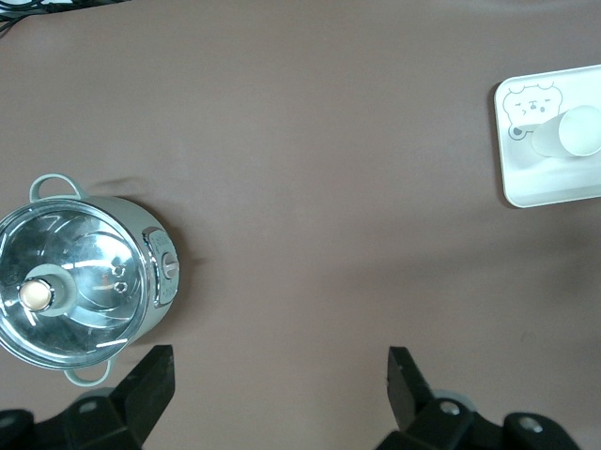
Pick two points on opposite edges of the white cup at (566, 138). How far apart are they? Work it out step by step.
True size ~ 6.5 cm
Endpoints: (566, 112), (566, 156)
Apparent size = 156 - 112 = 44 px
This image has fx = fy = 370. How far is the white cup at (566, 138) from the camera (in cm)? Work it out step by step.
Depth = focal length * true size / apparent size = 370 * 6.5 / 44 = 54.7 cm
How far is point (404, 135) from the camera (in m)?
0.624
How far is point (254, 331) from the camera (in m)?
0.645
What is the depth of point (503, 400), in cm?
65.6
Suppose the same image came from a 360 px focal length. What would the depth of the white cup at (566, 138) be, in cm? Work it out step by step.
Depth = focal length * true size / apparent size = 360 * 6.5 / 44 = 53.2 cm
